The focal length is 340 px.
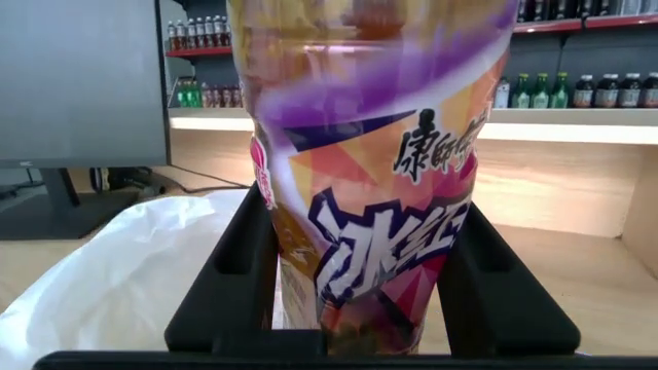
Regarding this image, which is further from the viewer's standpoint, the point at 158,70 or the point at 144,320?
the point at 158,70

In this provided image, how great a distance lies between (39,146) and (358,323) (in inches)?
28.27

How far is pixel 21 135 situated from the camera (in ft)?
1.938

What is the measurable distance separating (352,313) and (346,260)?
1.9 cm

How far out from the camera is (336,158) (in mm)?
66

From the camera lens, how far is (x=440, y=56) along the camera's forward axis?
57mm

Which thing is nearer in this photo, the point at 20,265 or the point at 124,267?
the point at 124,267

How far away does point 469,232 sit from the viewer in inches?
3.65

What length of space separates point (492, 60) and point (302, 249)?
0.190 ft

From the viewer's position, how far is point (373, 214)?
0.072 m

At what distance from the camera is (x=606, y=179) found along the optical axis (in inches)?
17.58

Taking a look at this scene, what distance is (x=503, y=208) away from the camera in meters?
0.512

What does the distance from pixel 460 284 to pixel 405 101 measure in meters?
0.050

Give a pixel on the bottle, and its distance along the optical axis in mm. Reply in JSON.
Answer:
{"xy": [375, 206], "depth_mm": 71}

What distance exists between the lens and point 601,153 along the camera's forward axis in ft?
1.432

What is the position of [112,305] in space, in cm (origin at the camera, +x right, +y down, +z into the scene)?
(-18.2, 10.2, 28.7)

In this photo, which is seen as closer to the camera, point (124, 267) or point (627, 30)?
point (124, 267)

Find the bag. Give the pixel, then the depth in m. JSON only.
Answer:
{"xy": [135, 268], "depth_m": 0.308}

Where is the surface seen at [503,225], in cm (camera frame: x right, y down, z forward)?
(27.4, 6.0, 51.8)
